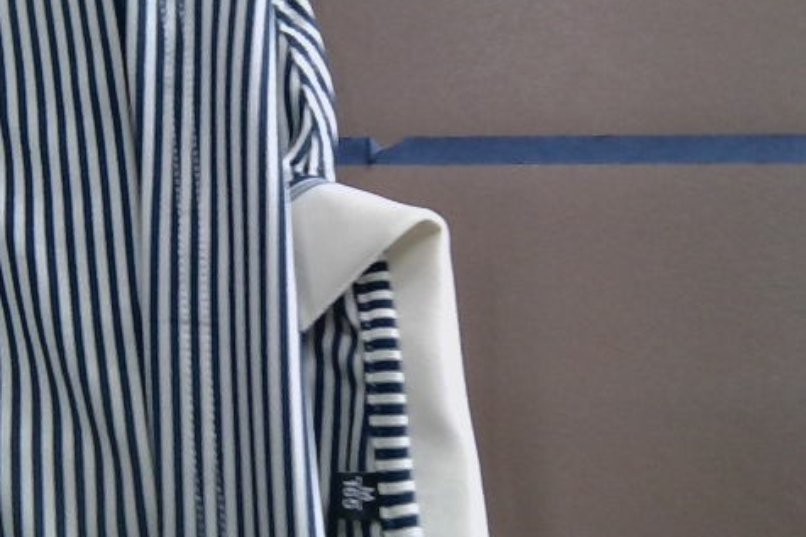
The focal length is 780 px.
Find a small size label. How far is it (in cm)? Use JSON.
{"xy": [353, 487], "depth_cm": 23.5}
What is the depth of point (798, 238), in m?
0.253
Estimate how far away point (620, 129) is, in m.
0.260
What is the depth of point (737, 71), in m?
0.262
